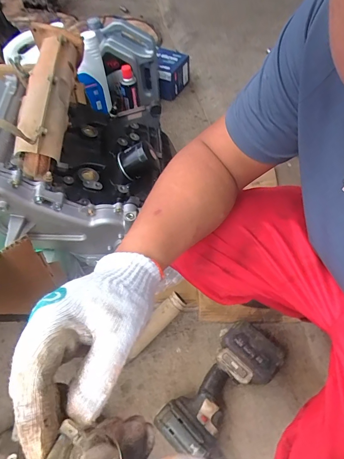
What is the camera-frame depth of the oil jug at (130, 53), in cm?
111.9
